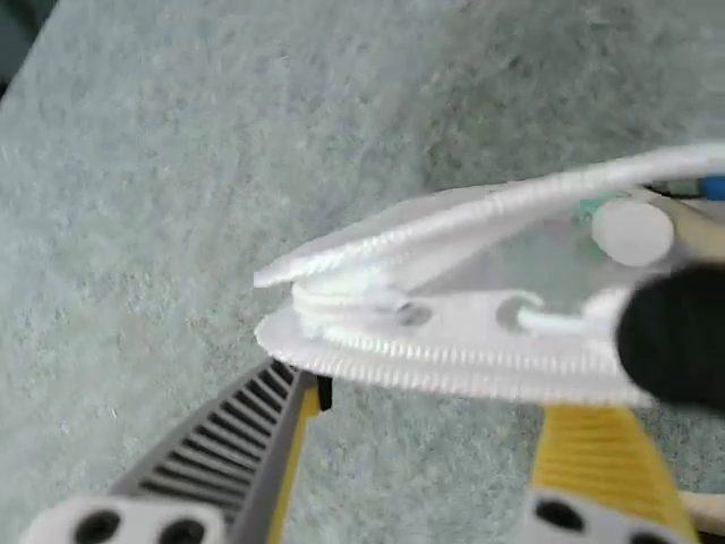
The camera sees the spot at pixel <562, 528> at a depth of 0.074 meters.
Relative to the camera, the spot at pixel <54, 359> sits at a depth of 0.382 meters.
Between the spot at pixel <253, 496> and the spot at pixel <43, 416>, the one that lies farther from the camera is the spot at pixel <43, 416>.
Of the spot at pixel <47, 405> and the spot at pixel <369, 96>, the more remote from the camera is the spot at pixel <47, 405>.
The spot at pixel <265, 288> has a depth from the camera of 0.326 meters.
